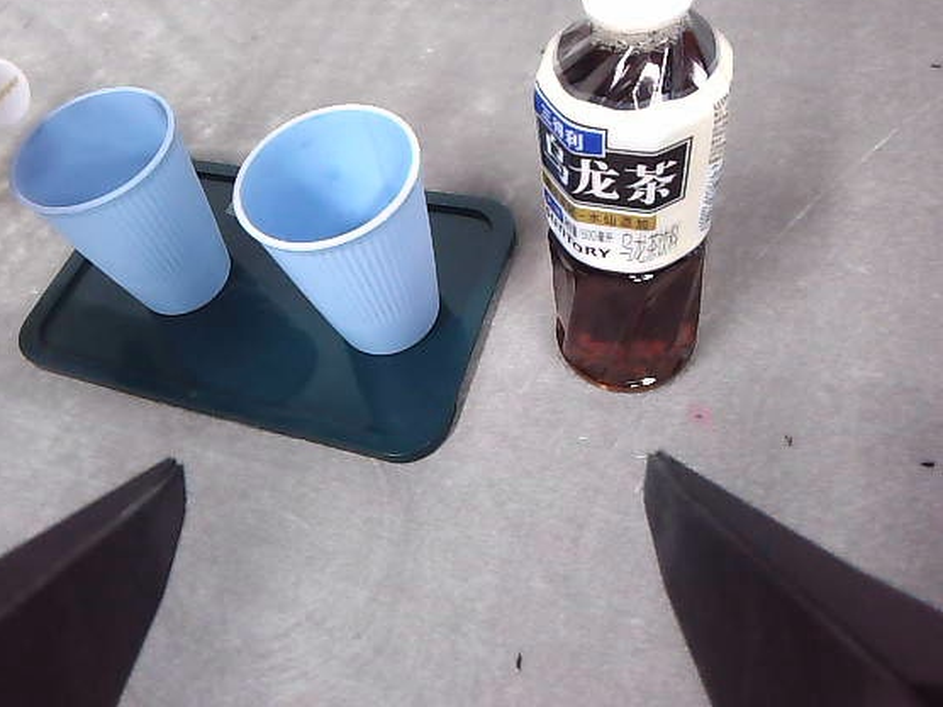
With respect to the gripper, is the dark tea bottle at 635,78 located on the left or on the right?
Right
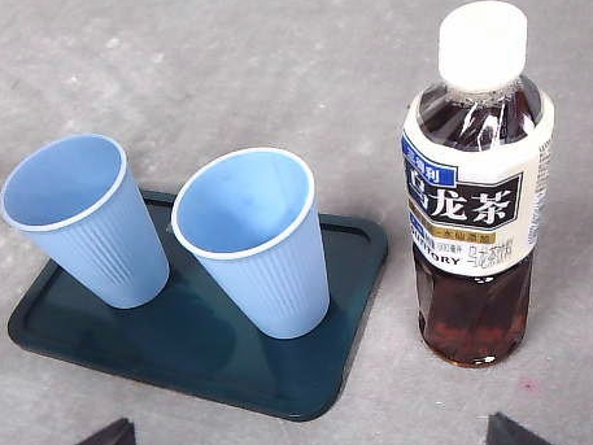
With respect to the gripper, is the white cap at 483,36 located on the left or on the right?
Right
